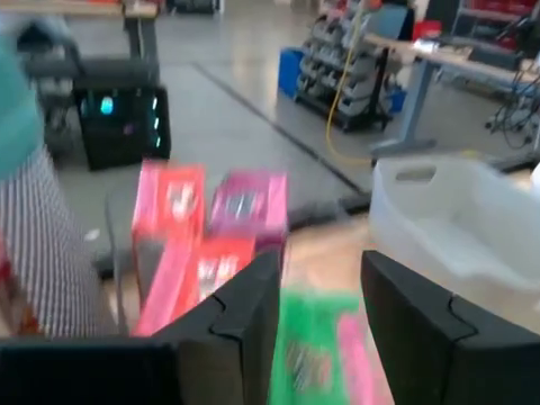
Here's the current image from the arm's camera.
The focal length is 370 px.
Based on the image, should the gripper go right or left to steer clear of the red packet at (170, 191)?
Right
In the picture, would the white bin at (468, 230) be moved right or left to get to the red packet at (170, 191)?
Left
Looking at the red packet at (170, 191), would the white bin at (468, 230) have to come closer to the camera or go farther from it to end up there?
Closer
